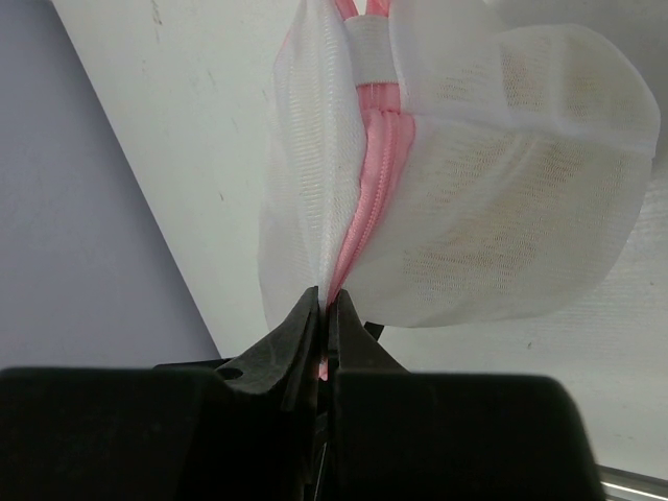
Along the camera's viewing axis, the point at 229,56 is 40.9 centimeters out.
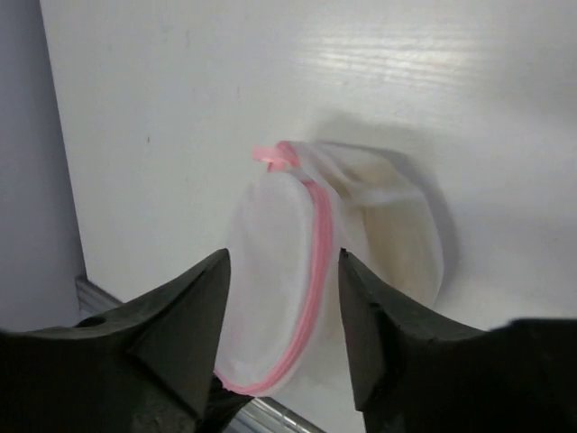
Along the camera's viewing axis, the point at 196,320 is 10.3 centimeters out.
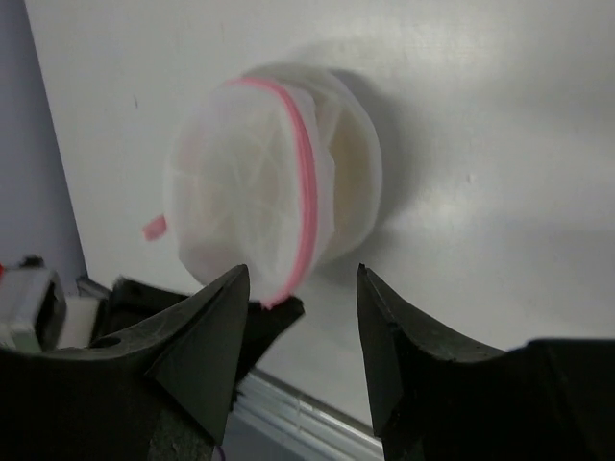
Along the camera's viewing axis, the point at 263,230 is 24.2 centimeters out.
